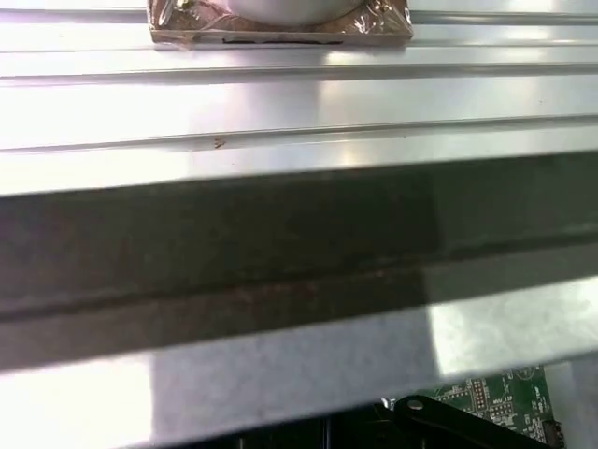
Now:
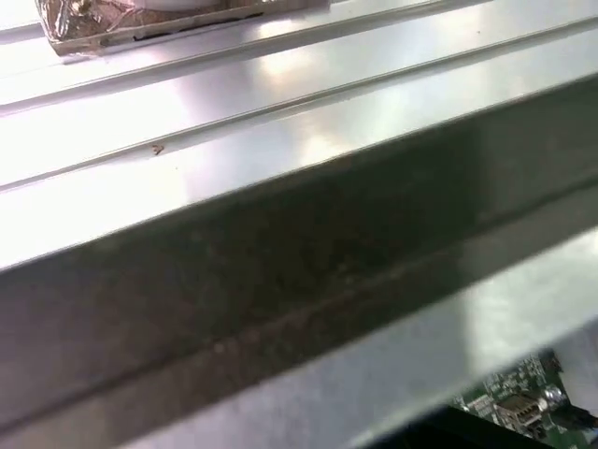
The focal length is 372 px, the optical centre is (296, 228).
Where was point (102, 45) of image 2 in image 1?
[193, 40]
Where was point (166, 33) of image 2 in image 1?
[252, 41]
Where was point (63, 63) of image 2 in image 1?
[154, 48]
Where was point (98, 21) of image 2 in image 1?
[196, 18]
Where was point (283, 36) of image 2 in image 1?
[358, 66]
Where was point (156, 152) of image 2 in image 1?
[216, 146]
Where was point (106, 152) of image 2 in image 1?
[174, 135]
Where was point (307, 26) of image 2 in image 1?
[382, 62]
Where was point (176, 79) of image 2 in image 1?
[250, 84]
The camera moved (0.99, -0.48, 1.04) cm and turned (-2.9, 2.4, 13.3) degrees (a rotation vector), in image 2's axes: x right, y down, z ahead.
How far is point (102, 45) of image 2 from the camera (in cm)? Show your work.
Same point in image 1: (193, 40)
Lens distortion: small
Without the rotation = (193, 40) rotated by (2.9, -2.4, -13.3) degrees = (129, 45)
Disparity in x = 129 - 102 = 27 px
Pixels from centre = 129 - 296 = -167 px
Depth = (focal length * move right - pixels from centre * move ahead) / disparity = (372 * 0.99 - (-167) * 1.04) / 27 = (368.28 - (-173.68)) / 27 = 541.96 / 27 = 20.1 cm
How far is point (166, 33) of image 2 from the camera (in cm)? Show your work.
Same point in image 1: (252, 41)
Lens distortion: small
Without the rotation = (252, 41) rotated by (2.9, -2.4, -13.3) degrees = (189, 33)
Disparity in x = 189 - 166 = 23 px
Pixels from centre = 189 - 296 = -107 px
Depth = (focal length * move right - pixels from centre * move ahead) / disparity = (372 * 0.99 - (-107) * 1.04) / 23 = (368.28 - (-111.28)) / 23 = 479.56 / 23 = 20.9 cm
